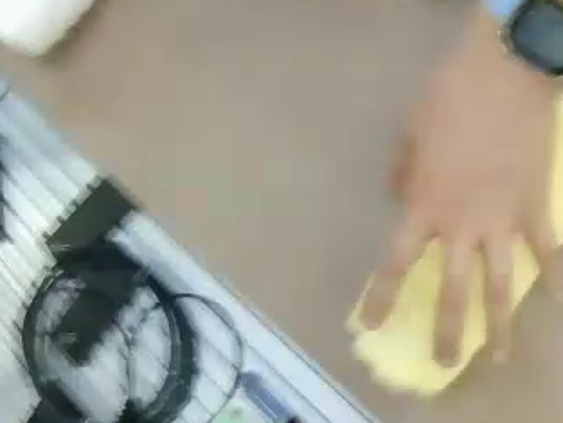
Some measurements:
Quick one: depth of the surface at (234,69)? 56.2 centimeters
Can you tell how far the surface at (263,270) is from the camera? 53.4 centimeters
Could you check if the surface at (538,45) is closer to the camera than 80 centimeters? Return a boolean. true
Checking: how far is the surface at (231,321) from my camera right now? 69.2 centimeters
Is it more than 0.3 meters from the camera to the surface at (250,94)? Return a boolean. true
